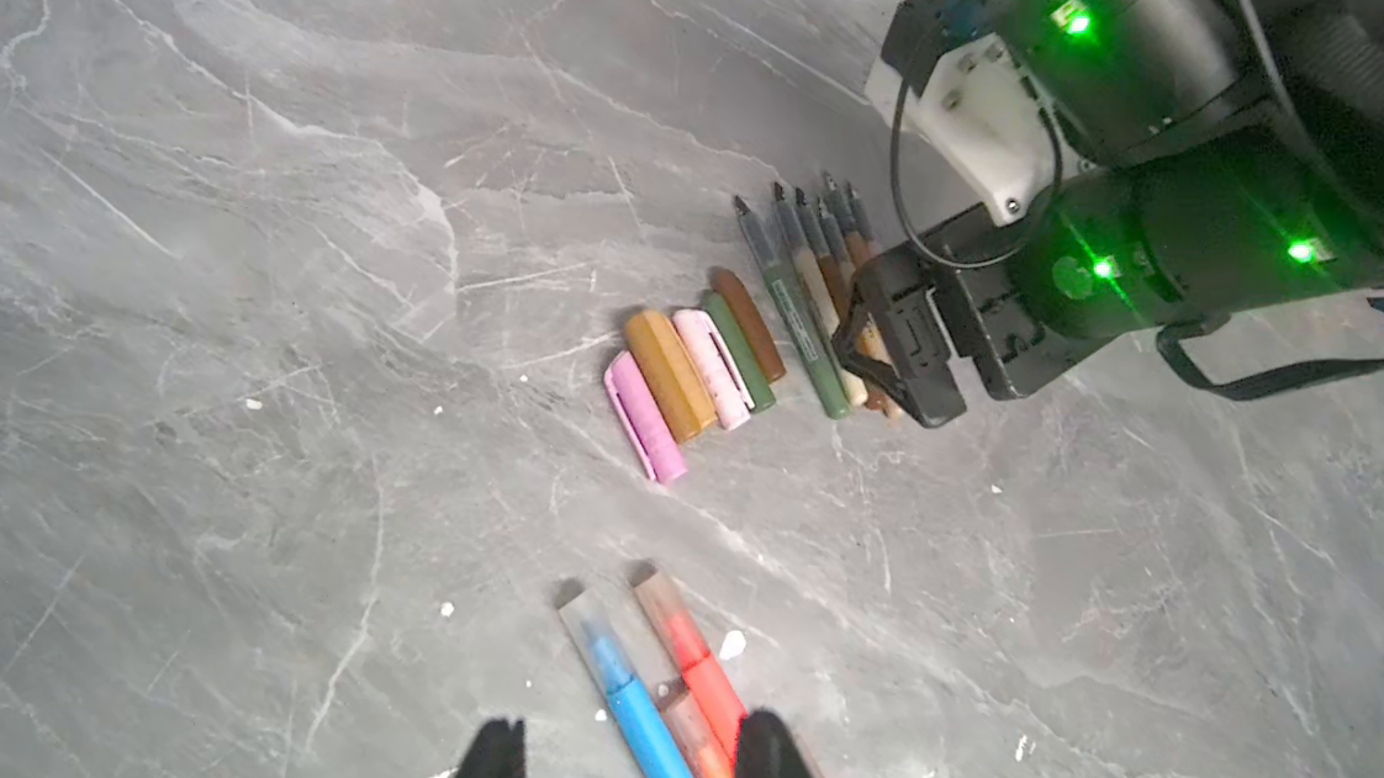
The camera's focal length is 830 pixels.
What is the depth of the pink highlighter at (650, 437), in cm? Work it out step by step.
Actual span ~ 5.6 cm
Opposite edges: (614, 360), (671, 481)
Span in the image = sqrt((671 - 614)**2 + (481 - 360)**2) = 134 px
Depth = focal length * actual span / span in the image = 830 * 5.6 / 134 = 34.7 cm
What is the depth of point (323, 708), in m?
0.29
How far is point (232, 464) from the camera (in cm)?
30.9
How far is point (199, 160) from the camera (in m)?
0.35
